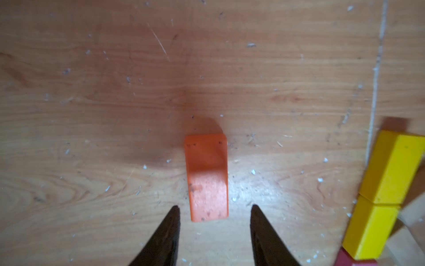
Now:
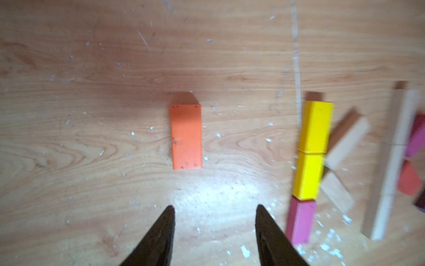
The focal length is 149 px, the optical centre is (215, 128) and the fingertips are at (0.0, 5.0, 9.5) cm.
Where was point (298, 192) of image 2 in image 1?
[355, 250]
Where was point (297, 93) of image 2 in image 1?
[370, 119]
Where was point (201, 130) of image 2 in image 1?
[227, 170]
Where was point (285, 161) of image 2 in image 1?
[339, 206]
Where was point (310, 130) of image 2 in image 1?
[385, 175]
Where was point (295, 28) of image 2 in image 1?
[383, 23]
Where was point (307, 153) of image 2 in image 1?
[375, 204]
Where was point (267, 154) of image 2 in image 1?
[315, 197]
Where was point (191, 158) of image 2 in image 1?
[214, 207]
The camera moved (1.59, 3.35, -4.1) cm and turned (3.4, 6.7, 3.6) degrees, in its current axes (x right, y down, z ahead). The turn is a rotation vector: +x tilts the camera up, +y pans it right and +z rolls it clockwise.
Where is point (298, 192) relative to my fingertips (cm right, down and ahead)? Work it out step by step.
Same point in image 1: (355, 250)
Lens distortion: small
Without the rotation = (355, 250) rotated by (-3.4, -6.7, -3.6) degrees = (338, 244)
Parallax in y = 244 - 192 = 52 px
Pixels from centre = 244 - 128 = 116 px
Depth = (focal length × move down - pixels from centre × move ahead) / parallax = (149 × 3.35 - 116 × (-4.1)) / 52 = (499.15 - (-475.6)) / 52 = 974.75 / 52 = 18.7 cm
Right of the camera ≈ 10.5 cm
Down from the camera ≈ 7.6 cm
Offset = (right, down, depth) - fingertips = (10.5, 7.6, 18.7) - (0.0, 5.0, 9.5) = (10.5, 2.6, 9.2) cm
Between the fingers? no
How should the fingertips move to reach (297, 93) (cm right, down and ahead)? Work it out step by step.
Same point in image 1: (370, 119)
Lens distortion: small
Without the rotation = (370, 119) rotated by (-3.4, -6.7, -3.6) degrees = (337, 120)
Parallax in x = 337 - 297 = 40 px
Pixels from centre = 337 - 215 = 122 px
Depth = (focal length × move right - pixels from centre × move ahead) / parallax = (149 × 1.59 - 122 × (-4.1)) / 40 = (236.91 - (-500.2)) / 40 = 737.11 / 40 = 18.4 cm
Right of the camera ≈ 10.2 cm
Down from the camera ≈ -4.1 cm
Offset = (right, down, depth) - fingertips = (10.2, -4.1, 18.4) - (0.0, 5.0, 9.5) = (10.2, -9.1, 8.9) cm
Between the fingers? no
